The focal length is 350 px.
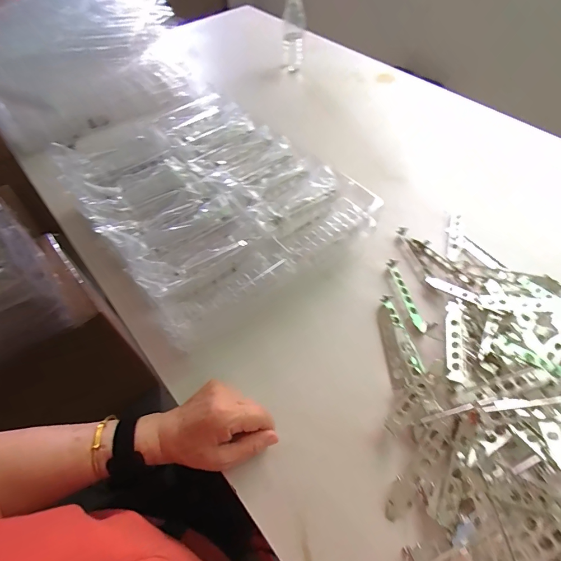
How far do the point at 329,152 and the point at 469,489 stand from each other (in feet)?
1.856

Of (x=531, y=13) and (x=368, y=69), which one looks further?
(x=531, y=13)

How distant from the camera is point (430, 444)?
0.393m

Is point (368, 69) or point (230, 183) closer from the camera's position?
point (230, 183)

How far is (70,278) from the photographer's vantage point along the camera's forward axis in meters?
0.871

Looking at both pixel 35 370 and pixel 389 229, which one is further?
pixel 35 370

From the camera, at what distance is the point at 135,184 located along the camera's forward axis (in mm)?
549

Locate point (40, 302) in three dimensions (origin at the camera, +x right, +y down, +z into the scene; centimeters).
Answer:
(-47.2, 4.3, 68.8)

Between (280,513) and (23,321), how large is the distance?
60.9cm

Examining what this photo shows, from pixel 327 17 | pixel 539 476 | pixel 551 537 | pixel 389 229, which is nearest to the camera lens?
pixel 551 537

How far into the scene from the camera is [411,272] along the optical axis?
55.1 centimetres

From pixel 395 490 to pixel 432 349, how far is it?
0.178 meters

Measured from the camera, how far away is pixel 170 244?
46.5 cm

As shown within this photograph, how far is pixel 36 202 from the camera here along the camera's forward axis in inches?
51.52

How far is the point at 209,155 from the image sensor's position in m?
0.565

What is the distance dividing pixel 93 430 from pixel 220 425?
0.470 feet

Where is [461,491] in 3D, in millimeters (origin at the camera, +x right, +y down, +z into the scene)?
(190, 221, 366)

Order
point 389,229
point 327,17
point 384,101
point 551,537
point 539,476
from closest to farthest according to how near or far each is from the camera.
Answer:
point 551,537 → point 539,476 → point 389,229 → point 327,17 → point 384,101

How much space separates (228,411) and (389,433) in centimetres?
19.2

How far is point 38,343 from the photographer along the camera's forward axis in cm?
72.1

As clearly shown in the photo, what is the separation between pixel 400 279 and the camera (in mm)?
529

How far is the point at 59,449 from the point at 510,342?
52.6cm

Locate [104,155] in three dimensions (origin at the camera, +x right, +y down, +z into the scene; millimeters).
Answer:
(-290, -205, 576)
